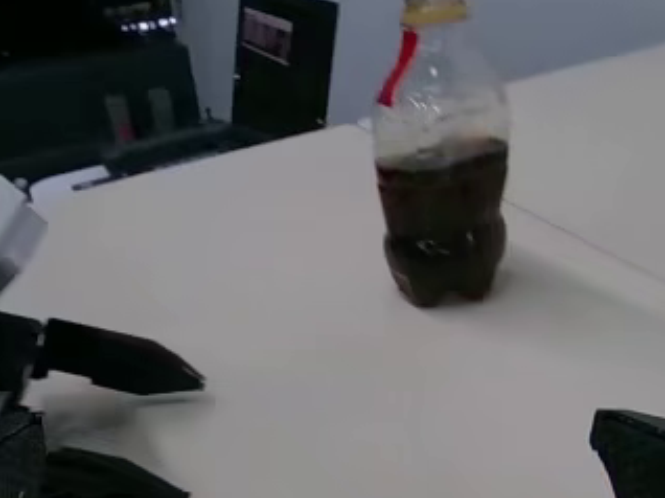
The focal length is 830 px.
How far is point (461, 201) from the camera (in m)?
0.40
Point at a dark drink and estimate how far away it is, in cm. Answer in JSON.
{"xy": [440, 233], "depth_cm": 40.5}
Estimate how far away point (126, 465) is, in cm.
32.9
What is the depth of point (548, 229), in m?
0.49
